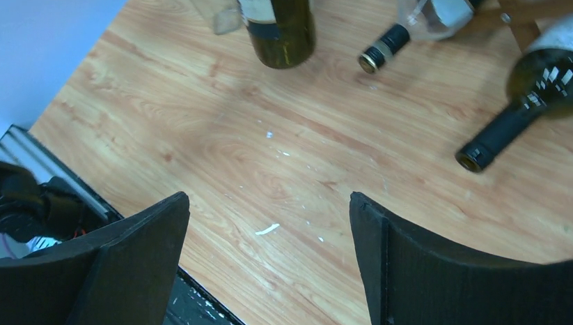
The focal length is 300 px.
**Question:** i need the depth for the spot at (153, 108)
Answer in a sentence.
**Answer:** Seen from the camera, the spot at (153, 108) lies at a depth of 20.5in.

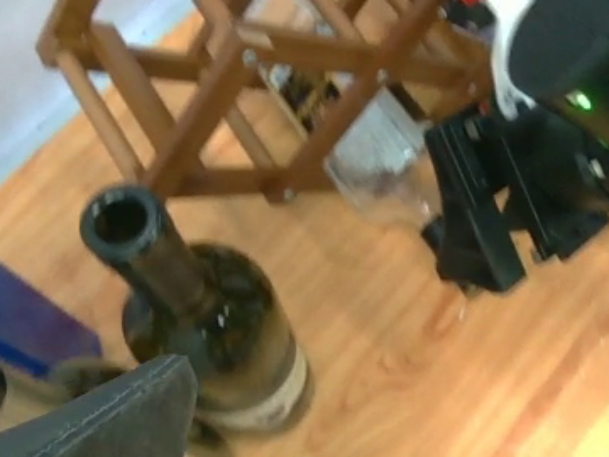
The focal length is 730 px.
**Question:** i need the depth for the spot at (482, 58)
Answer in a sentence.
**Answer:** Seen from the camera, the spot at (482, 58) lies at a depth of 20.0in.

